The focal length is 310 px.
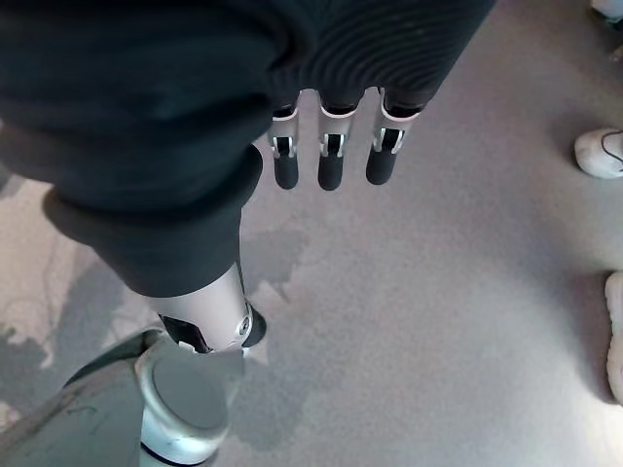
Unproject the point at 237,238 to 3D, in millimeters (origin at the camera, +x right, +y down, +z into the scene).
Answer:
(-22, -3, 113)

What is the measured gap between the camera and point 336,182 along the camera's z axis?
0.641 feet

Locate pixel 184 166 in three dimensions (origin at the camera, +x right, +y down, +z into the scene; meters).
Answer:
(-0.026, -0.019, 0.071)

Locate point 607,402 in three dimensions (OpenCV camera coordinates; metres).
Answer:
(0.598, 0.296, 0.577)

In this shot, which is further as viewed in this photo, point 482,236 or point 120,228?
point 482,236

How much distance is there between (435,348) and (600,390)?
1.115 ft

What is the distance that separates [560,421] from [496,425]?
12.9cm

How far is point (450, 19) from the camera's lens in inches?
2.66

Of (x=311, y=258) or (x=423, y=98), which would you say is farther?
(x=311, y=258)

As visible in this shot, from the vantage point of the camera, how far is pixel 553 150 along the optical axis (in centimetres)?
64.6

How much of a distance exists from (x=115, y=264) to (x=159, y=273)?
13 millimetres

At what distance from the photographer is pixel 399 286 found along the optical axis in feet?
1.879

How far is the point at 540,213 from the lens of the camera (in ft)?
2.037

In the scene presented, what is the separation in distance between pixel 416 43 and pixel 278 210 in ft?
1.666

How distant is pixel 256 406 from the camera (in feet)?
1.715

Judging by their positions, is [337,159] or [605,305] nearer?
[337,159]

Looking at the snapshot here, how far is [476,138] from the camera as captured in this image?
0.632 m

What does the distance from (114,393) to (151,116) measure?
21.8cm

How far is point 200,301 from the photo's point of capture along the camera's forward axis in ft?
0.416

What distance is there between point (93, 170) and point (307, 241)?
508 millimetres

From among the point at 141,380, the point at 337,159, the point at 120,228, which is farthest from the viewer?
the point at 141,380

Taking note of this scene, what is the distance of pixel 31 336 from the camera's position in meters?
0.518

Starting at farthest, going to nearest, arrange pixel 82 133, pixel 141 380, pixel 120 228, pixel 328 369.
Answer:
1. pixel 328 369
2. pixel 141 380
3. pixel 120 228
4. pixel 82 133
